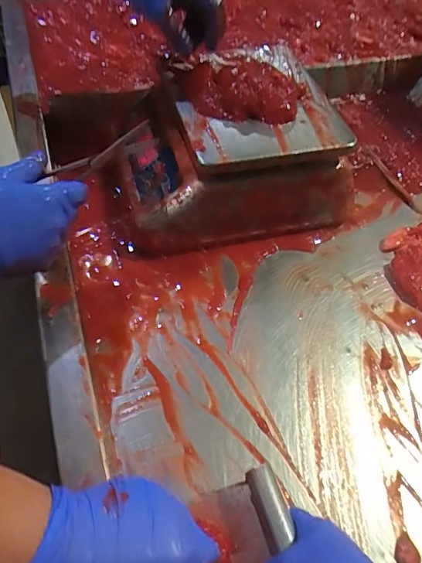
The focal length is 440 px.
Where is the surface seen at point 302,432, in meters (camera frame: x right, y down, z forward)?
(0.087, 0.144, 0.419)

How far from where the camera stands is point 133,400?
42.5 cm

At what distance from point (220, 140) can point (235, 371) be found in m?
0.24

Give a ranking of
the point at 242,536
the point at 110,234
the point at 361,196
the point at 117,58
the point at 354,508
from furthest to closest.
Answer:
1. the point at 117,58
2. the point at 361,196
3. the point at 110,234
4. the point at 354,508
5. the point at 242,536

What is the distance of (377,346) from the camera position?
1.580 feet

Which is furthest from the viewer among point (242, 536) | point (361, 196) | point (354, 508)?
point (361, 196)

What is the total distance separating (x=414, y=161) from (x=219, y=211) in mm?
352

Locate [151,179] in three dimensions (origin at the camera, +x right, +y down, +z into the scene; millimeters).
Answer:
(-70, -119, 515)

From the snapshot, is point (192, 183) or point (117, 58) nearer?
point (192, 183)

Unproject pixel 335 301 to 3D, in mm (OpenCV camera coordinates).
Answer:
(146, 23, 514)

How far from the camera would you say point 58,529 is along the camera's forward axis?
24.1cm

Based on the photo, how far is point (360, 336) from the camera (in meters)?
0.49

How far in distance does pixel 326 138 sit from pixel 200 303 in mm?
232

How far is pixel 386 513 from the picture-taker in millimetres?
383

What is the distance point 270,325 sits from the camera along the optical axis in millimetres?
482

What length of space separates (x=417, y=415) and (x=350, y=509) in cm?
12.0

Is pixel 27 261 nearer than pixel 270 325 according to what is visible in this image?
Yes

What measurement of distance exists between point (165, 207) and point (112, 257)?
0.291ft

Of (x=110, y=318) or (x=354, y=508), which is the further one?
(x=110, y=318)

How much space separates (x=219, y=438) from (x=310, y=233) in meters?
0.29

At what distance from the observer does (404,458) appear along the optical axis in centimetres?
41.2

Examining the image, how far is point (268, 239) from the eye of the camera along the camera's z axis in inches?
21.80

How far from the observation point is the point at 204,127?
485mm
